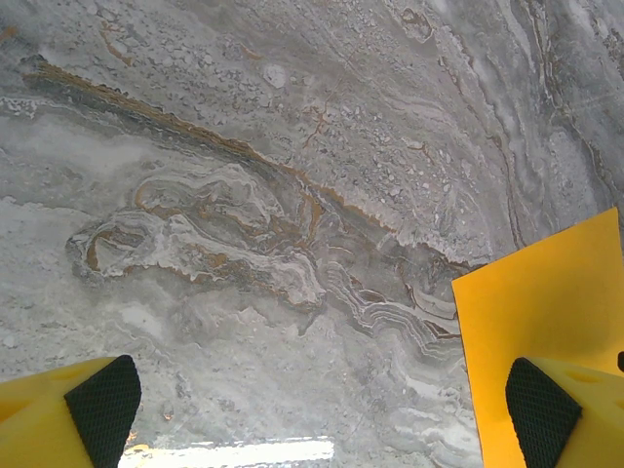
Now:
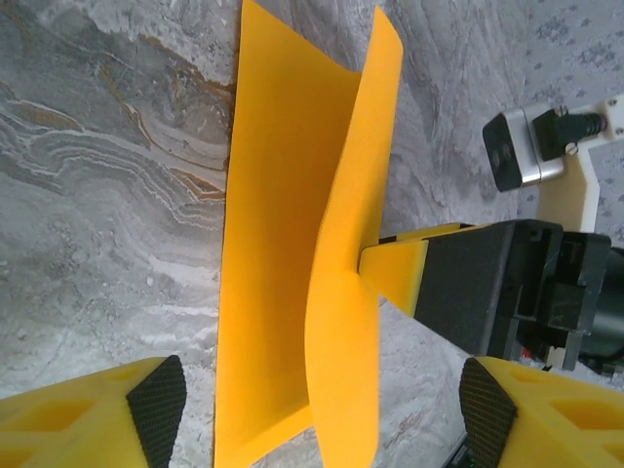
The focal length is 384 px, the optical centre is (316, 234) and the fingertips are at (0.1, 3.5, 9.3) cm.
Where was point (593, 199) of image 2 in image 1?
out of view
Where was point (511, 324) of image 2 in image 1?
out of view
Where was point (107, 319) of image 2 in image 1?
[380, 412]
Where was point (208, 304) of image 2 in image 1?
[433, 411]
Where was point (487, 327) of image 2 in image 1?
out of view
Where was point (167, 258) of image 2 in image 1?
[414, 377]
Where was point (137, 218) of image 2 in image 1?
[403, 351]
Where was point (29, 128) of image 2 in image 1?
[365, 303]
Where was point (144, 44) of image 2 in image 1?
[419, 247]
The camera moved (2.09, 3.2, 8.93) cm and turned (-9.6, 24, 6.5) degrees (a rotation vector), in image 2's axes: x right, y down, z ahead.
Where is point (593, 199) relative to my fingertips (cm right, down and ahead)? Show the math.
In image 1: out of view, so can't triangulate
Estimated depth ≈ 18.0 cm
Right of the camera ≈ 13.2 cm
Down from the camera ≈ -1.7 cm
From the fingertips = (right, down, depth) - fingertips = (13.2, -1.7, 18.0) - (0.1, 3.5, 9.3) = (13.1, -5.2, 8.7) cm
Would the fingertips close on that exact spot? no
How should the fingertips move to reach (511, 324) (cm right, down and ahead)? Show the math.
In image 1: out of view, so can't triangulate
Estimated depth ≈ 16.2 cm
Right of the camera = (x - centre x) * depth / focal length = (511 - 316) * 16.2 / 384 = 8.2 cm
Down from the camera = (y - centre y) * depth / focal length = (324 - 234) * 16.2 / 384 = 3.8 cm
From the fingertips = (right, down, depth) - fingertips = (8.2, 3.8, 16.2) - (0.1, 3.5, 9.3) = (8.1, 0.3, 6.9) cm
Would the fingertips close on that exact spot? no
